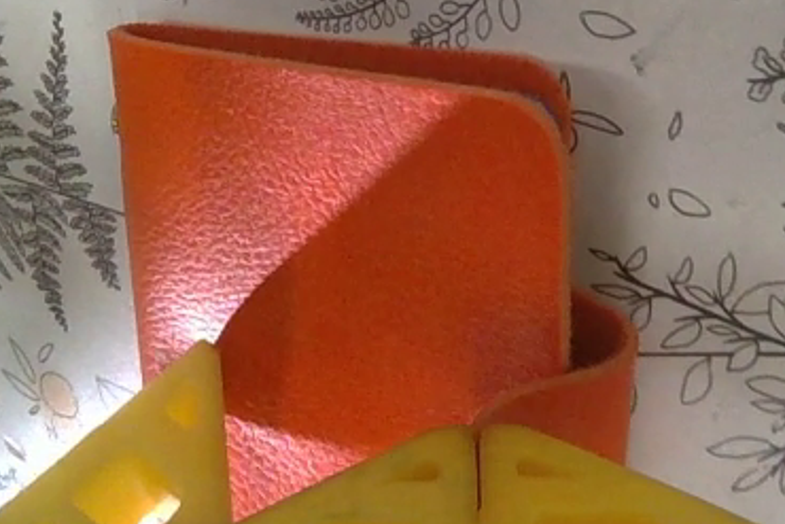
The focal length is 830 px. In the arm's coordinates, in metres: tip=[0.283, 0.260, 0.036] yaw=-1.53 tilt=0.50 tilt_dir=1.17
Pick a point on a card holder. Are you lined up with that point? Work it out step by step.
Card holder: at (344, 249)
Spot straight below the gripper: (517, 417)
Error right in the image ~ -0.024 m
Error up in the image ~ 0.019 m
Image right, in the arm's axes = (cos(yaw), sin(yaw)) = (cos(-1.53), sin(-1.53)) = (0.041, -0.999)
Image up, in the arm's axes = (-sin(yaw), cos(yaw)) = (0.999, 0.041)
Move = error right * image right + error up * image up = -0.024 * (0.041, -0.999) + 0.019 * (0.999, 0.041) = (0.018, 0.025) m
Goal = tip + move = (0.283, 0.260) + (0.018, 0.025) = (0.301, 0.285) m
Length of the move = sqrt(0.018**2 + 0.025**2) = 0.031 m
Lined up (within 0.02 m)? 0.031 >= 0.02, so no
